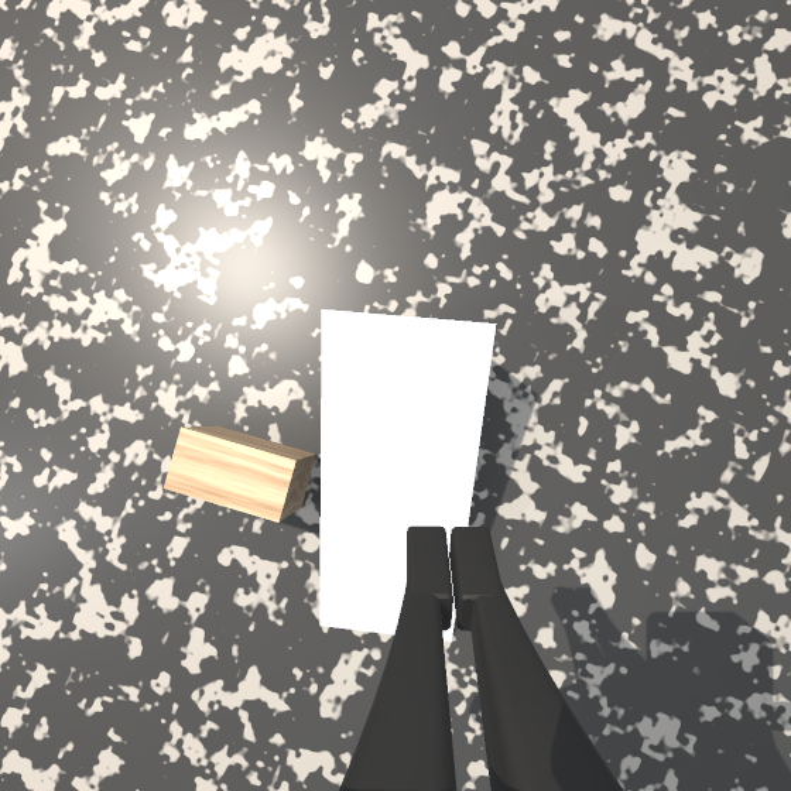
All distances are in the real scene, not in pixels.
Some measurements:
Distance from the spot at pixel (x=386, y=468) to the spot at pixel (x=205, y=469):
72 millimeters
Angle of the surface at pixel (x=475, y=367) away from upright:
65 degrees
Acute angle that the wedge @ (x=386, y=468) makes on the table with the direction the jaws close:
85 degrees
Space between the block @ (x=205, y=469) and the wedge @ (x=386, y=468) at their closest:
10 millimeters
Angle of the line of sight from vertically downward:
4 degrees
